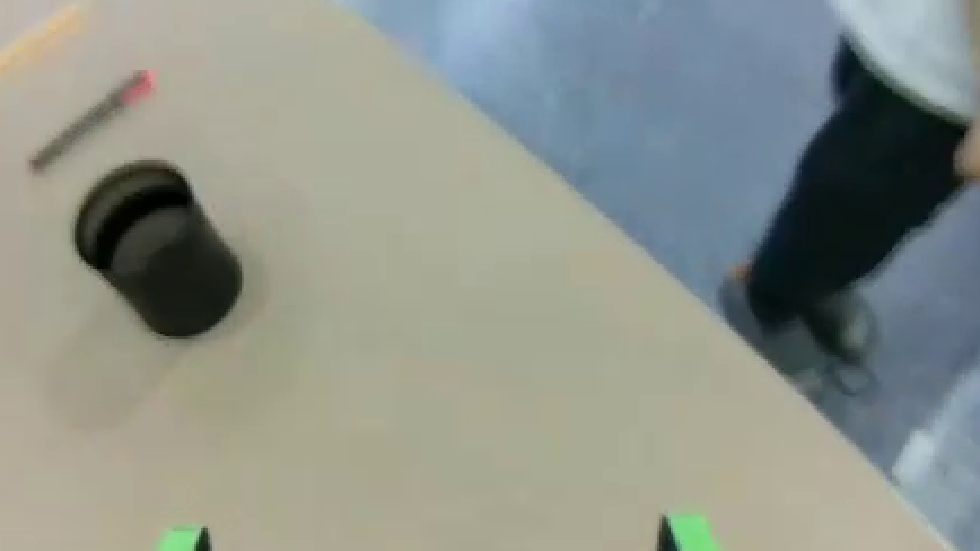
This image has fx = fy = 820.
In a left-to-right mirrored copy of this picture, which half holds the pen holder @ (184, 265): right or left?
right
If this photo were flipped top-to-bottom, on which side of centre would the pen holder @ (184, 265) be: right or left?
left
